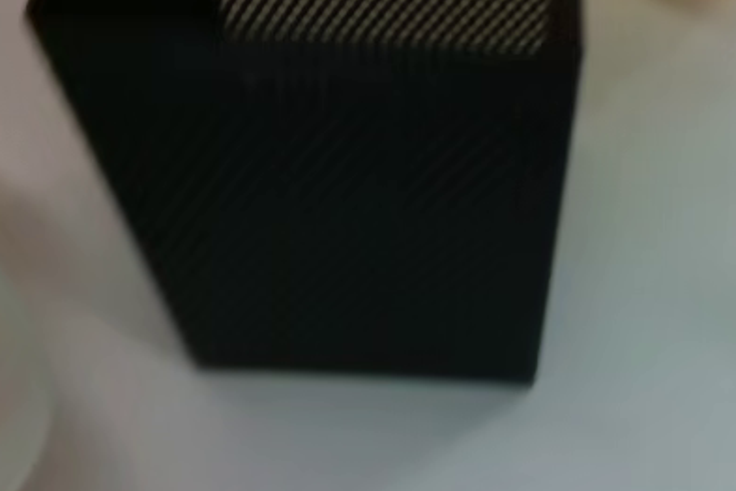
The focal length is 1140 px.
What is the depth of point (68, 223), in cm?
25.3
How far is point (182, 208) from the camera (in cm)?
18.0
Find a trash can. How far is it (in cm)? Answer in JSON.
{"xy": [371, 193], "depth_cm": 17.5}
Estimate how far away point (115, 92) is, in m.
0.156
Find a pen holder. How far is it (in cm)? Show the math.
Location: (364, 119)
Edges: (47, 64), (579, 64)
Apparent size = 579 − 47 = 532 px
Physical size ≈ 7.0 cm
Distance = focal length × physical size ÷ apparent size = 1140 × 7.0 ÷ 532 = 15.0 cm
